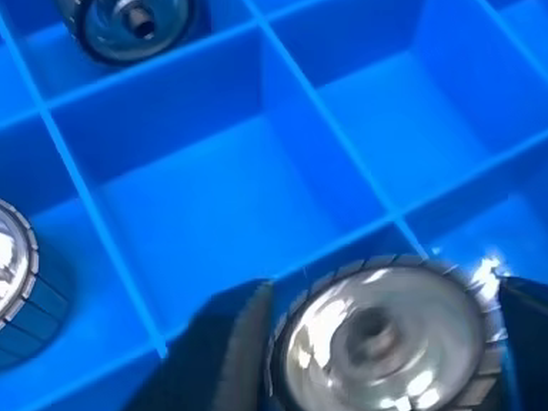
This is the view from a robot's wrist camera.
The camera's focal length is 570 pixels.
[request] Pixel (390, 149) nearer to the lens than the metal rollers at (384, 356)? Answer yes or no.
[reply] No
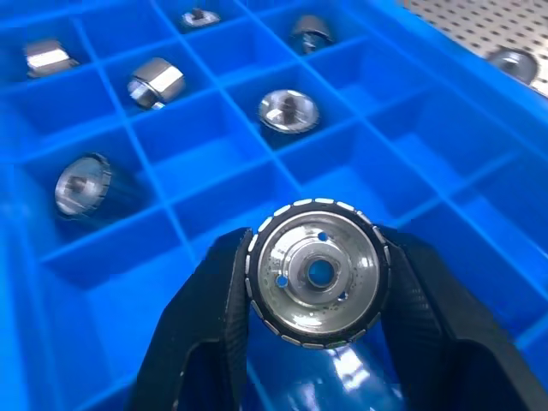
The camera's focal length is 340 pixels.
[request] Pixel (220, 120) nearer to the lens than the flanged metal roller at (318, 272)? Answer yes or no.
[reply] No
